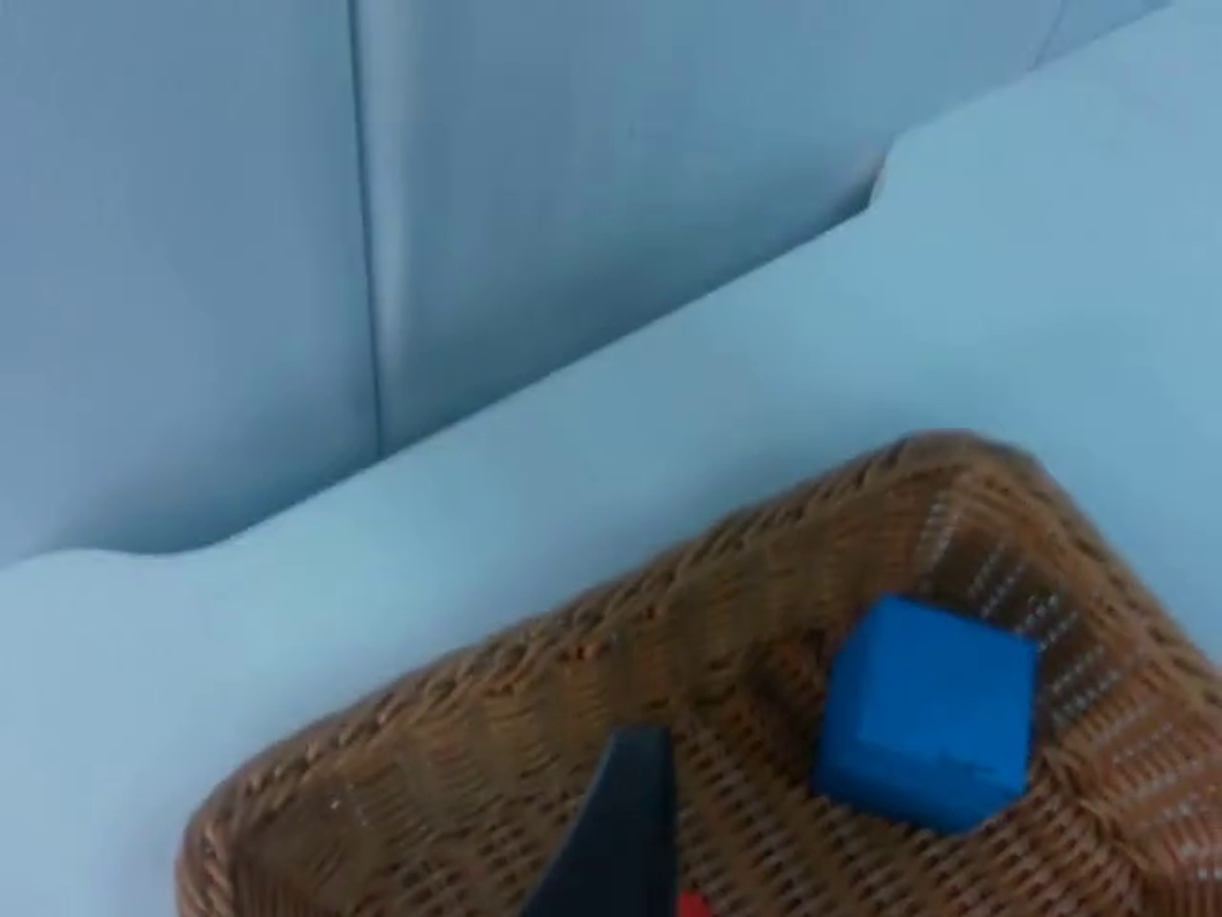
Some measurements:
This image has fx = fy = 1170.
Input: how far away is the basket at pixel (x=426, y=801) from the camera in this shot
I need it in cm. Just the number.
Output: 34.2
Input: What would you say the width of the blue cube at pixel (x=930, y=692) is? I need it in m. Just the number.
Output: 0.061
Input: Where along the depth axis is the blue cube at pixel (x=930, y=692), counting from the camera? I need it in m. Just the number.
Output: 0.345
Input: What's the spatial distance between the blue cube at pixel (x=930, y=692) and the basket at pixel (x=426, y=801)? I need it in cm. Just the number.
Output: 15.0
